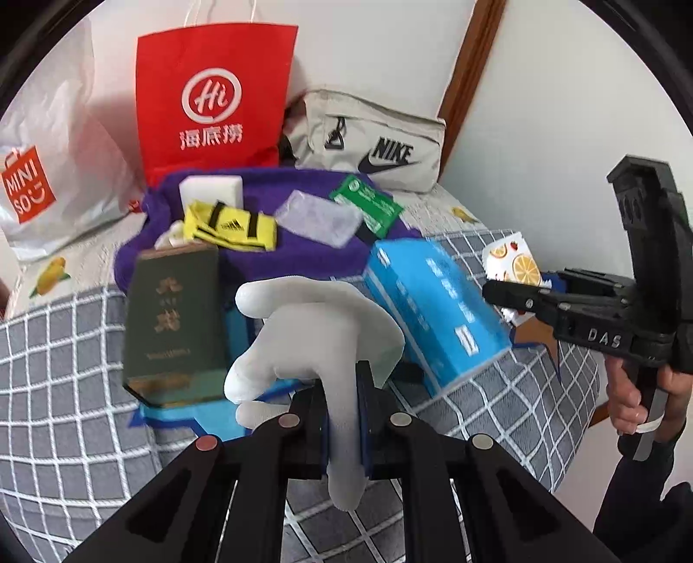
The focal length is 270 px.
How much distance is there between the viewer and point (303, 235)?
0.322 meters

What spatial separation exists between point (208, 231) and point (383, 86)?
53.7 cm

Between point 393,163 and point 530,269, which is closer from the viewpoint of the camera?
point 530,269

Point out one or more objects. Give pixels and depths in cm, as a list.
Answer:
- dark green box (173,320): 15.3 cm
- white glove (312,329): 11.2 cm

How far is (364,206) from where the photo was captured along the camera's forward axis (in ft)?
1.237

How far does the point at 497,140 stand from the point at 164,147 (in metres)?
0.731

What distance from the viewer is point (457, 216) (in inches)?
19.72

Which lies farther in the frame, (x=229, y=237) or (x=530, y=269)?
(x=229, y=237)

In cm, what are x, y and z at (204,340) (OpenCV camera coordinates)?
(-8.8, 2.5, 15.3)

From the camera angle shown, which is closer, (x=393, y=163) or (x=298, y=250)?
(x=298, y=250)

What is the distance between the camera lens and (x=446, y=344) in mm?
204

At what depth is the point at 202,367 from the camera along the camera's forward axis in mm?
143

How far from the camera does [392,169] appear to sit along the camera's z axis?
1.466 feet

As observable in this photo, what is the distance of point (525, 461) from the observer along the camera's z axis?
0.184 meters

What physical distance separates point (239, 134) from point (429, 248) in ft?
1.041

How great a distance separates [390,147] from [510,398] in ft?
1.434

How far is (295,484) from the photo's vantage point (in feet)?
0.515

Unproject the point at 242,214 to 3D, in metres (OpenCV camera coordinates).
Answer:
(-0.119, -0.104, 0.292)
